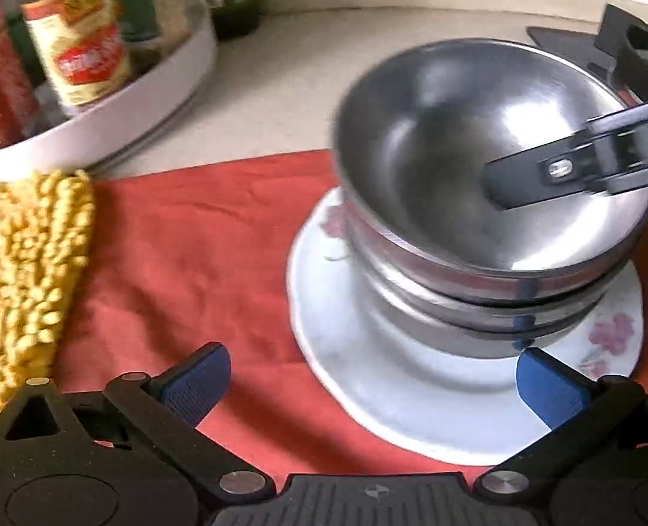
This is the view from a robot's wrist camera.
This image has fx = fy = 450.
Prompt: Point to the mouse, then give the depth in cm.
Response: I can't spot any mouse.

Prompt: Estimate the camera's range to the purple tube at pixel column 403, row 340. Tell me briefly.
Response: I don't see a purple tube.

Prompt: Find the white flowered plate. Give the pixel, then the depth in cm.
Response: column 438, row 405, 18.4 cm

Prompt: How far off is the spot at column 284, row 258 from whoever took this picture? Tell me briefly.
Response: The z-distance from the camera to the spot at column 284, row 258 is 25.8 cm.

